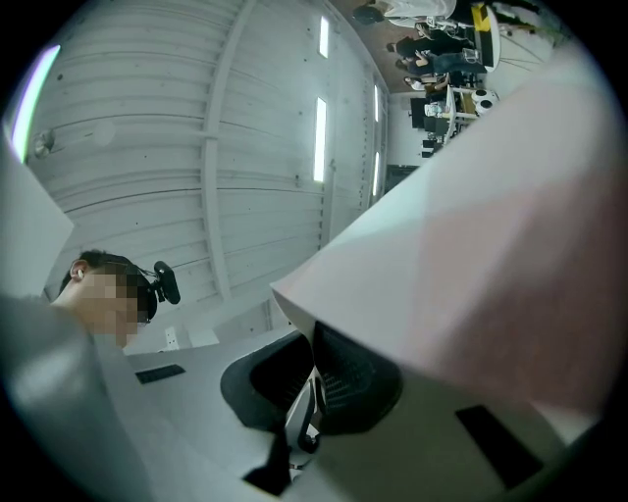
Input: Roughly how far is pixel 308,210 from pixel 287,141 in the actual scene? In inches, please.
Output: 37.2 inches
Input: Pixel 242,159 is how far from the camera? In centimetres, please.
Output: 135.6 centimetres
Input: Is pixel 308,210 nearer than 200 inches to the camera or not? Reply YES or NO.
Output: YES
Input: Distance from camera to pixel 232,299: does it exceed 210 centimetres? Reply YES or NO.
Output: NO
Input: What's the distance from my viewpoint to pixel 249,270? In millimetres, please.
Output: 1756 millimetres
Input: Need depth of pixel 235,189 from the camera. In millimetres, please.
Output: 1400 millimetres
